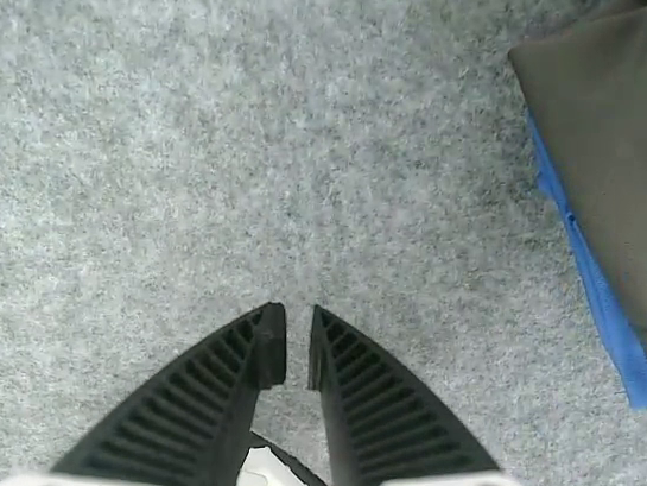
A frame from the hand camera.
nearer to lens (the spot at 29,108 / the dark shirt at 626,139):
dark shirt at 626,139
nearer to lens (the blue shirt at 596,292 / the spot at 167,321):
blue shirt at 596,292
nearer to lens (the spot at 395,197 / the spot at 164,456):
spot at 164,456
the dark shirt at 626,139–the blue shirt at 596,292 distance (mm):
69
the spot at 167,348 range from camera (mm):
252
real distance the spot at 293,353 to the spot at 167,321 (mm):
60
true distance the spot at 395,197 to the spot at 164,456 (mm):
158
